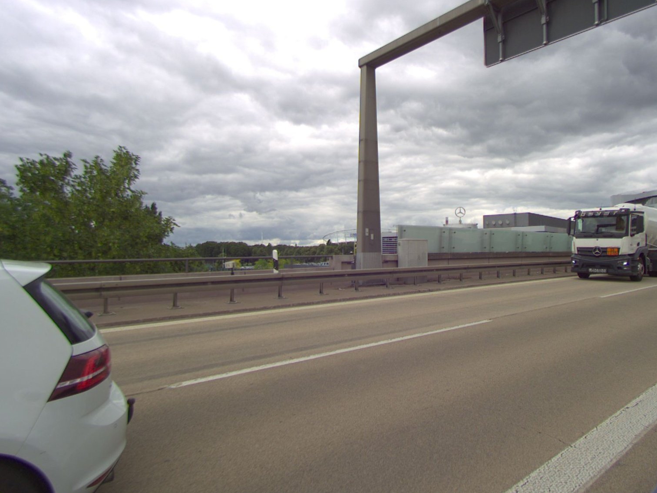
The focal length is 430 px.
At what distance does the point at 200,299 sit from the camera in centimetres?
1056

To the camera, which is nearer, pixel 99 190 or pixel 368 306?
pixel 368 306

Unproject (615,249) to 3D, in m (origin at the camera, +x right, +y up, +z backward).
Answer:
(11.68, -0.13, -16.95)

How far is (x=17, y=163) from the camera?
10720 millimetres

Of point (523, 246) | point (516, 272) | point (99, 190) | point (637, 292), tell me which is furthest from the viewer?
point (523, 246)

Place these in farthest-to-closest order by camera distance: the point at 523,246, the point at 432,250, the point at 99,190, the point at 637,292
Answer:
the point at 523,246 → the point at 432,250 → the point at 637,292 → the point at 99,190

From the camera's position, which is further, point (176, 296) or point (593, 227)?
point (593, 227)

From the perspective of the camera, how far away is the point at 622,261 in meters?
16.8

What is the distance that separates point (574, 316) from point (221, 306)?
7.37 m

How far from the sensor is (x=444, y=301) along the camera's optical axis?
35.2 feet

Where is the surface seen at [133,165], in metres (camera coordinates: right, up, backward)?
(-5.45, 2.19, -12.36)

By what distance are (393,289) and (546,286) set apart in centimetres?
584

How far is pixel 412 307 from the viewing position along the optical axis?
9.72m

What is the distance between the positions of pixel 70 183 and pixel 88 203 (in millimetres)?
1063

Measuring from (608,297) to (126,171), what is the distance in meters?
12.8

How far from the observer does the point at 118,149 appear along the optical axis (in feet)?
39.2

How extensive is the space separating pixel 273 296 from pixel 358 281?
2.93 metres

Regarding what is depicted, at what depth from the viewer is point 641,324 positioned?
25.1 ft

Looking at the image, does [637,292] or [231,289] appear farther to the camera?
[637,292]

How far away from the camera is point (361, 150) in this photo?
14.1m

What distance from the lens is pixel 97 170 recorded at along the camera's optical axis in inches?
461

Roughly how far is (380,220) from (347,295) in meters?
3.90

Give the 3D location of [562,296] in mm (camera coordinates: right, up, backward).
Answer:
(6548, -1338, -11784)
